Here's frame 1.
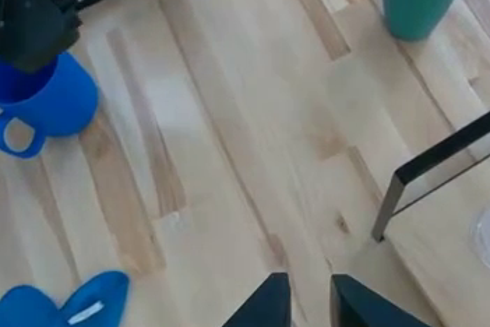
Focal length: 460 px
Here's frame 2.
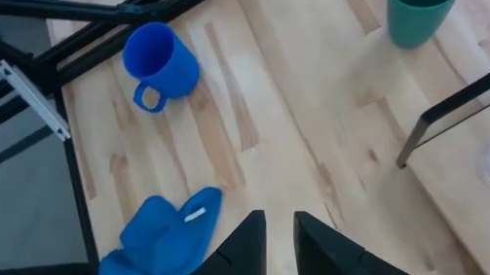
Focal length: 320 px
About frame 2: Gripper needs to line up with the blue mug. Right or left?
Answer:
left
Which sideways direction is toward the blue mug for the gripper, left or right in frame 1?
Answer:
left
